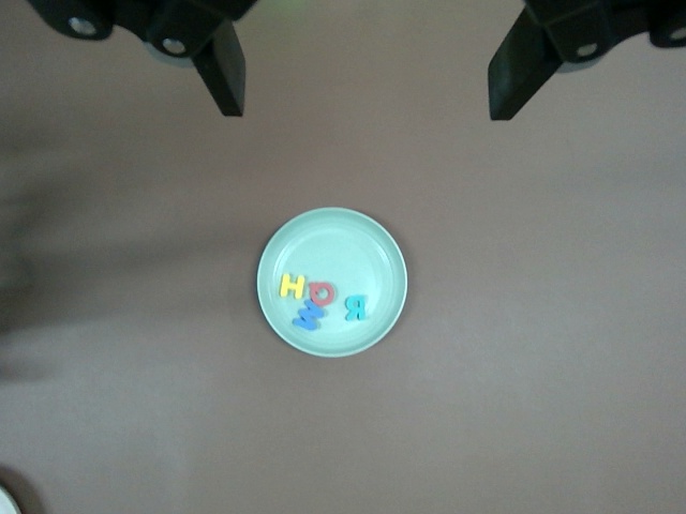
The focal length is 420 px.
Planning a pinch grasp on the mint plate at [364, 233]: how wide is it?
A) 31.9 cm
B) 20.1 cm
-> B
